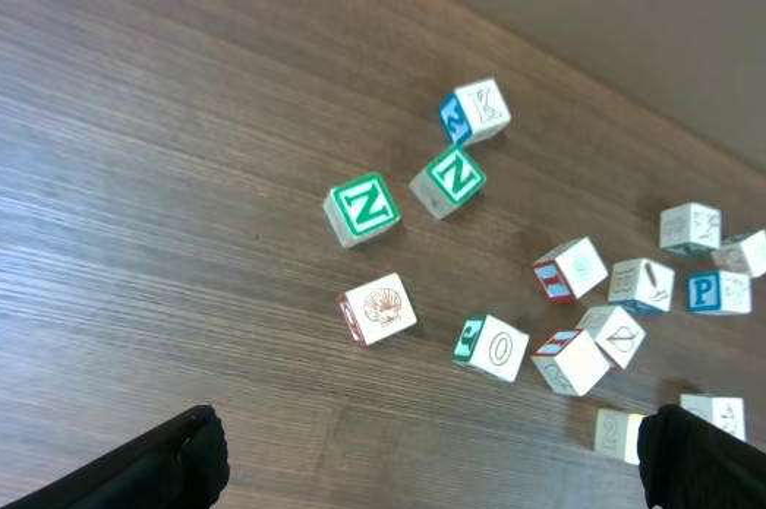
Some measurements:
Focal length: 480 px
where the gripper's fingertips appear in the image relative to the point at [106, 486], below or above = above
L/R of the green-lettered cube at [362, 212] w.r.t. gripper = left
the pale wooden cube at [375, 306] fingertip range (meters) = 0.157
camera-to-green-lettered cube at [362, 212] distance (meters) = 0.254
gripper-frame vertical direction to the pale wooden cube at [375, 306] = down
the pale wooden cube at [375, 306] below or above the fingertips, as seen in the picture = above
